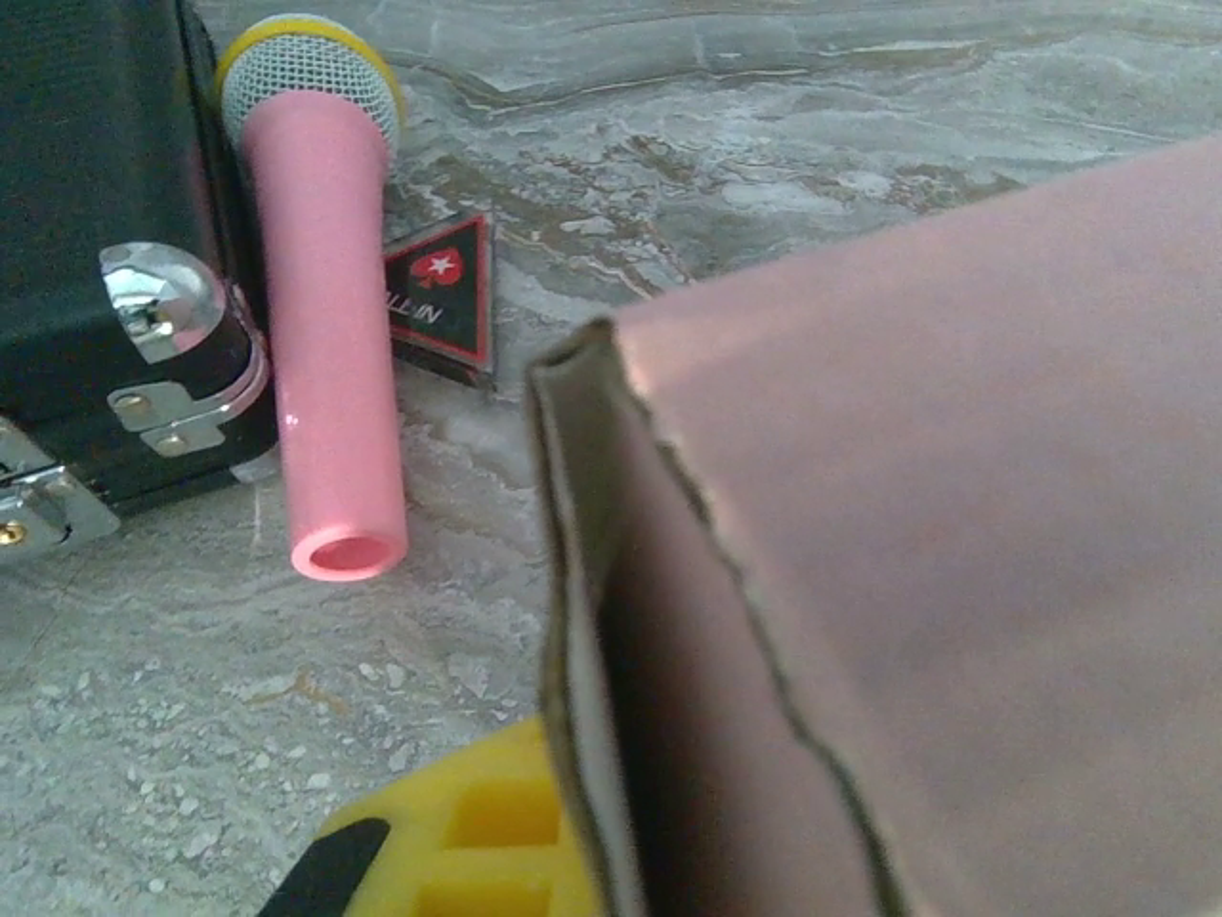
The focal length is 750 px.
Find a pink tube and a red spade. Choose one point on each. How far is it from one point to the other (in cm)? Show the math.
Pink tube: pixel (316, 151), depth: about 19.1 cm
Red spade: pixel (440, 268), depth: about 21.3 cm
Difference across the image: about 3.6 cm
Depth difference = 21.3 - 19.1 = 2.2 cm
Total distance = sqrt(difference across the image^2 + depth difference^2) = sqrt(3.6^2 + 2.2^2) = 4.2 cm
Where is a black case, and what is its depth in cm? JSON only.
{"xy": [138, 405], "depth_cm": 14.1}
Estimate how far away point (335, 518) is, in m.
0.141
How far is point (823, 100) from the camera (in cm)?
27.5
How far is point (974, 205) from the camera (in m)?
0.238
